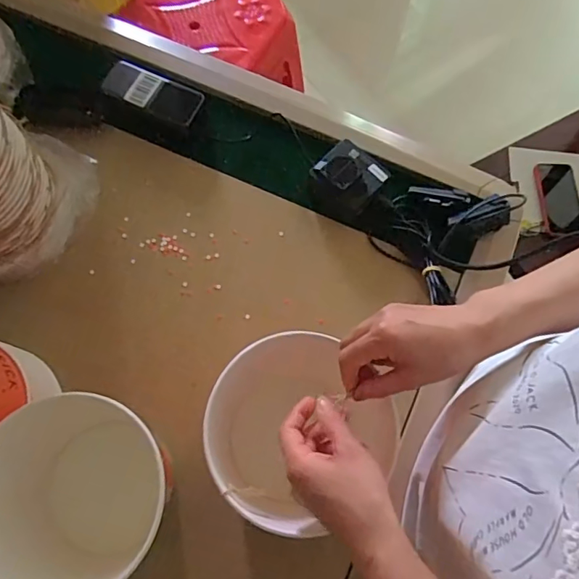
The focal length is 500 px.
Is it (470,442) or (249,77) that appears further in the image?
(249,77)

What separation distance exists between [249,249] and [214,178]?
4.13 inches

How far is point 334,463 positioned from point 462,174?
0.451m

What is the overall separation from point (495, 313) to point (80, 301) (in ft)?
1.460

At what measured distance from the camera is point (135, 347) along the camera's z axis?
1.847ft

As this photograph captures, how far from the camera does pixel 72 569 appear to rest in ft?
1.308

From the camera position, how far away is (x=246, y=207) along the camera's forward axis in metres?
0.620

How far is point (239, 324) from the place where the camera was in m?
0.581

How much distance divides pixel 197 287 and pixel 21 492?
0.897ft

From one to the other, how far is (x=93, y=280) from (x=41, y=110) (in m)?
0.265

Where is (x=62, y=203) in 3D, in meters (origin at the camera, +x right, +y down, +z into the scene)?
(-0.273, -0.103, 0.597)

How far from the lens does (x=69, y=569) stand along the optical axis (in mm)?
398

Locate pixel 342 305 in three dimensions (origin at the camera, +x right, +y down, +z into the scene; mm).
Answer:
(64, 19, 598)

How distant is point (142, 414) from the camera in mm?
536

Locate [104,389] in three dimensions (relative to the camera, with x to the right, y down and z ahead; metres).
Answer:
(-0.200, 0.108, 0.536)

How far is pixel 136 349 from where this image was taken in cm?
56.2

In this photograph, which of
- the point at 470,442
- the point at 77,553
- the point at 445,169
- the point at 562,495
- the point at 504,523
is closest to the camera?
the point at 562,495

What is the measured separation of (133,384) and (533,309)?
40.3 centimetres

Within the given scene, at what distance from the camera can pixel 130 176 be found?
61.9 cm

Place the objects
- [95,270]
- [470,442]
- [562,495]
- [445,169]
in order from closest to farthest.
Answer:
[562,495]
[470,442]
[95,270]
[445,169]

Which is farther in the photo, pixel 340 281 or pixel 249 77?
pixel 249 77

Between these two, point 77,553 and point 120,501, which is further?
point 120,501

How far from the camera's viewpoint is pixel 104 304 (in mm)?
577
